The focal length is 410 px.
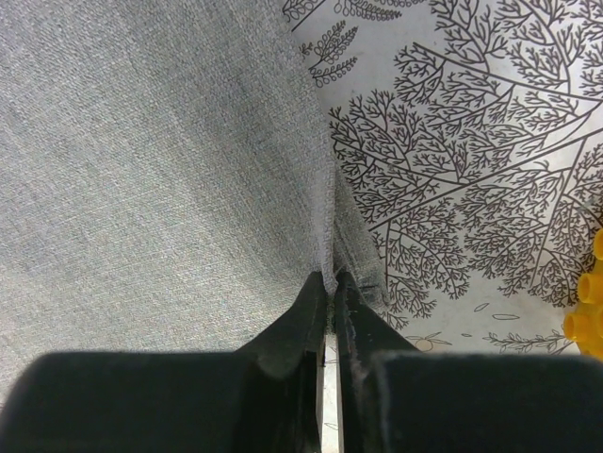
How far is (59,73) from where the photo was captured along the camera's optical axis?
13.8 cm

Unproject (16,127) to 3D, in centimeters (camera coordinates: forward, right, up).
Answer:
(15.3, -10.1, 3.5)

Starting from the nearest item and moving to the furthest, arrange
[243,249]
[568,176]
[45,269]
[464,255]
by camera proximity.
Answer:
[568,176] < [464,255] < [243,249] < [45,269]

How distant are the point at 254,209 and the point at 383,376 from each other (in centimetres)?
11.8

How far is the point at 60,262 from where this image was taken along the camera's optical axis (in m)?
0.182

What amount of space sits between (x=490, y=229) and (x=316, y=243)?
59 mm

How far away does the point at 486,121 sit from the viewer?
0.113 meters

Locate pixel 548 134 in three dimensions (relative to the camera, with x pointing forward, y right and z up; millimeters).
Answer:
(110, 70, 26)

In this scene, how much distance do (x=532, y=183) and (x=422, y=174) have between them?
0.033 metres

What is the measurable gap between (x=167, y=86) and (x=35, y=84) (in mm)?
48

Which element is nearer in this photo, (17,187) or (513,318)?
(513,318)

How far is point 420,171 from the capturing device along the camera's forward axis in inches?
4.90

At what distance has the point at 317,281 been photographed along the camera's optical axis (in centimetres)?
13.0

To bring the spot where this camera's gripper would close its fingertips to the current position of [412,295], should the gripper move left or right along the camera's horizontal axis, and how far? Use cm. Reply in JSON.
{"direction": "right", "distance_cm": 3.0}

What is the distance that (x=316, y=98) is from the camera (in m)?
0.122

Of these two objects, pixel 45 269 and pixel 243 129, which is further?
pixel 45 269

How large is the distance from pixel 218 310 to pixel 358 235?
0.072 m

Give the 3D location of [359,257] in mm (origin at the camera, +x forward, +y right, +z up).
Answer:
(144, 21, -11)

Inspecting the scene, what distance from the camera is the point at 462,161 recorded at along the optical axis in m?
0.120

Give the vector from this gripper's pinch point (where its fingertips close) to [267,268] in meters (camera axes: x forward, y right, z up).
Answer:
(0.009, -0.024, 0.004)

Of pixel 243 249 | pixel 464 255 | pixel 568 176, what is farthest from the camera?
pixel 243 249

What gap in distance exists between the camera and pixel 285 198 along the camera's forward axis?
0.464 feet

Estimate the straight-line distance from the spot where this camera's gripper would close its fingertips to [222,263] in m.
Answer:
0.044

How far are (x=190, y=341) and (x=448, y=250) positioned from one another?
121 millimetres

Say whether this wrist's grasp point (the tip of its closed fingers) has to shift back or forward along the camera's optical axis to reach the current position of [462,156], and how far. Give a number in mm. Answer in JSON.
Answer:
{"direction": "back", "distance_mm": 30}

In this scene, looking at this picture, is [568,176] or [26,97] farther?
[26,97]

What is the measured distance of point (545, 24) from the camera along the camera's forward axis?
0.324ft
